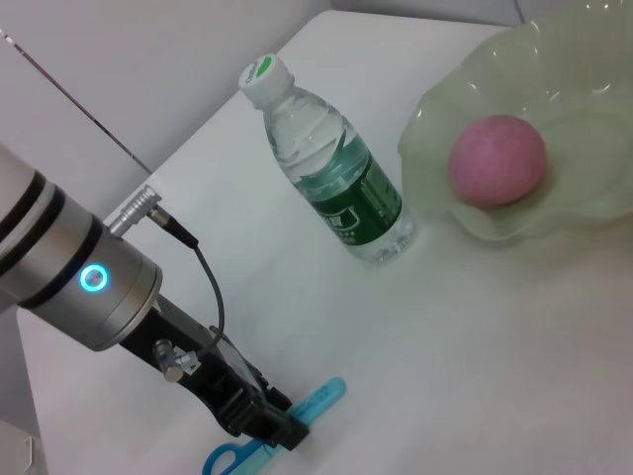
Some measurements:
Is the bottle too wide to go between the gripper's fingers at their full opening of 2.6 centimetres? yes
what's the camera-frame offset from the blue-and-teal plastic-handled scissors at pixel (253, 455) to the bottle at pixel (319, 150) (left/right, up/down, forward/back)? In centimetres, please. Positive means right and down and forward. [+4.6, -20.8, -1.7]
